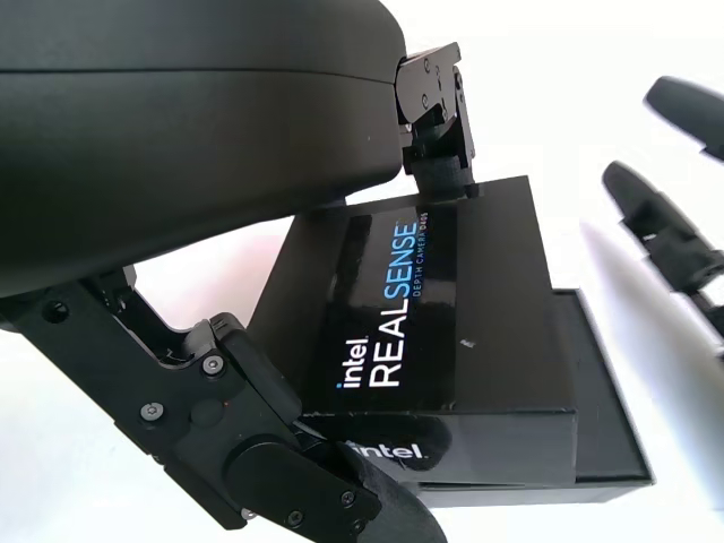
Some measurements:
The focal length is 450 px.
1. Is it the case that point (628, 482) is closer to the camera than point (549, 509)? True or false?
true
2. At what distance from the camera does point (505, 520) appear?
Around 19.7 cm.
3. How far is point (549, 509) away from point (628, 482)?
The distance is about 4.2 cm.
